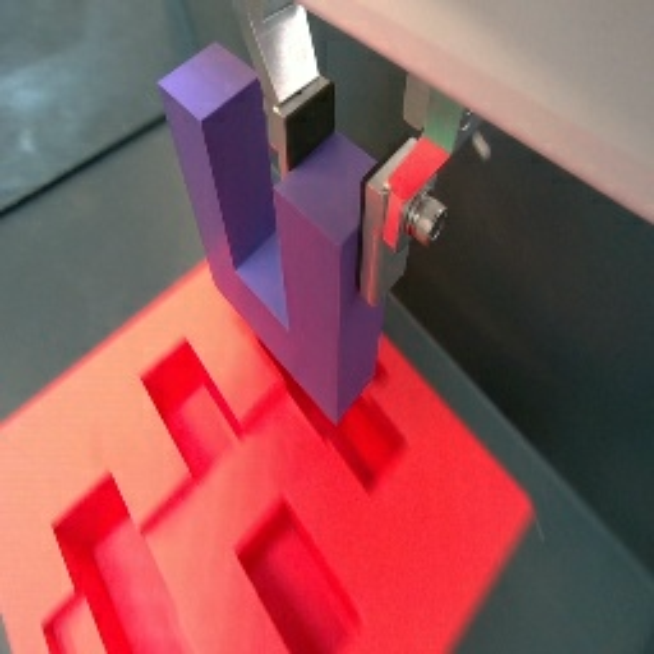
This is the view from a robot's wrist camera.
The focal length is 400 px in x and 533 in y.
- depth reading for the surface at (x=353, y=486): 0.217 metres
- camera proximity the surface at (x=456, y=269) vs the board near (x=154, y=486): The board near (x=154, y=486)
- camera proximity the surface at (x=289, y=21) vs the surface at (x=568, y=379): The surface at (x=289, y=21)
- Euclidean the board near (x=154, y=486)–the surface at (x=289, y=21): 0.186 metres
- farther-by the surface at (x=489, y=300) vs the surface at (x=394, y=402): 0.037 metres
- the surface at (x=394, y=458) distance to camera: 0.246 metres
